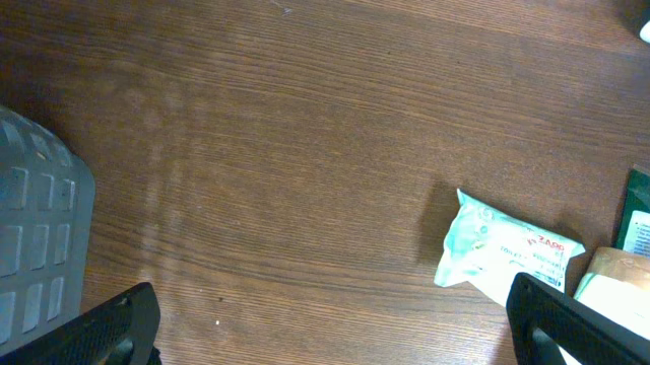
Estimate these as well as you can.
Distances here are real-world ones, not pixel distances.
Input: How far is point (x=67, y=15) located from point (x=478, y=332)? Round it.
Output: 47 cm
Input: How far apart are point (x=121, y=350) and point (x=185, y=227) in real space, point to point? Round it.
Output: 22 cm
Input: Please estimate how far point (x=121, y=248) lies from point (x=521, y=114). Round it.
Output: 38 cm
Input: Is point (x=67, y=15) in excess of 20 cm from the lens? Write 1 for yes and 0 for no.
Output: 1
Input: What's the camera depth reading for point (x=478, y=332)? Round it.
Output: 29 cm
Input: Looking at this photo, is point (x=121, y=350) farther from the camera than point (x=121, y=248)? Write 1 for yes and 0 for no.
Output: 0
